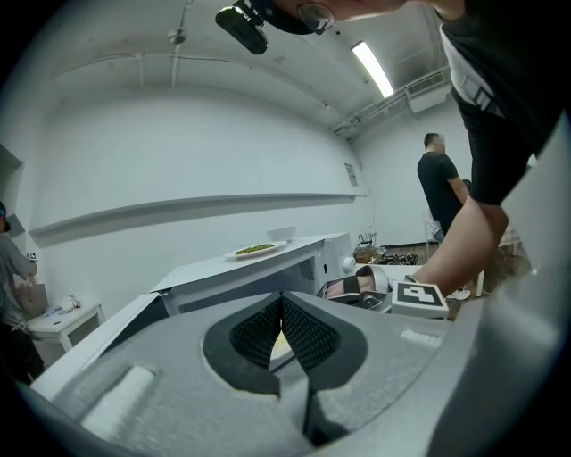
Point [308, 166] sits 6.5 feet from the camera.
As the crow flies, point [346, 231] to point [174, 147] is 9.5 feet.
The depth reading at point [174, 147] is 3.2 feet.
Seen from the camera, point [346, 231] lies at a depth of 8.2 feet.
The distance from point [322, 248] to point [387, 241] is 12.4 feet.
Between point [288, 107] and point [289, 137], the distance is 2.5 feet.
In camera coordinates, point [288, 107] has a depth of 6.4 feet.
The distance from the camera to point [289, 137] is 6.1 feet.
